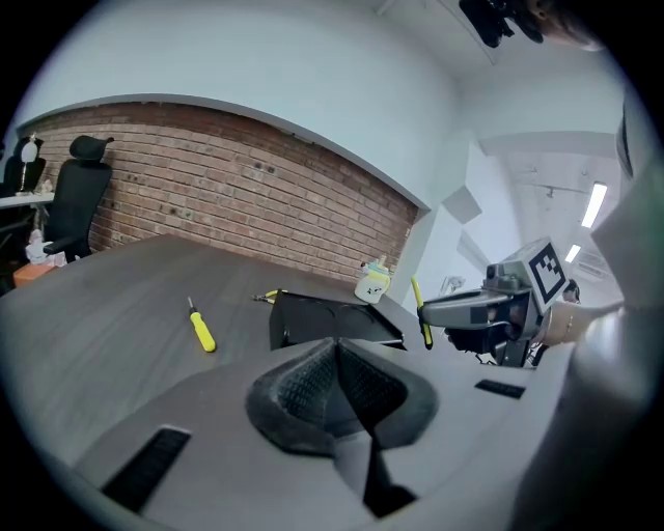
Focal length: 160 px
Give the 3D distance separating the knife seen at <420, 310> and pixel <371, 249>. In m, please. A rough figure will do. ~0.91 m
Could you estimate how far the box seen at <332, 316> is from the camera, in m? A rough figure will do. ~0.29 m
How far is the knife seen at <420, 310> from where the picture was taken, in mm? ~169 mm
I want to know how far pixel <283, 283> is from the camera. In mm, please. ~531 mm
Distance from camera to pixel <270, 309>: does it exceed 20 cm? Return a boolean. true
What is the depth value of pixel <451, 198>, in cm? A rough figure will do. ~88 cm
